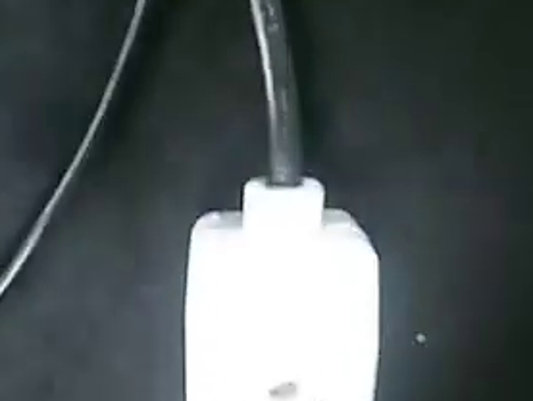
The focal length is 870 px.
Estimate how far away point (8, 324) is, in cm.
15.4
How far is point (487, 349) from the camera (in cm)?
16.0
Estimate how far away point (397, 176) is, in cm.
14.4
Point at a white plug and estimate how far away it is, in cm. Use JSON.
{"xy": [283, 272], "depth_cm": 13.0}
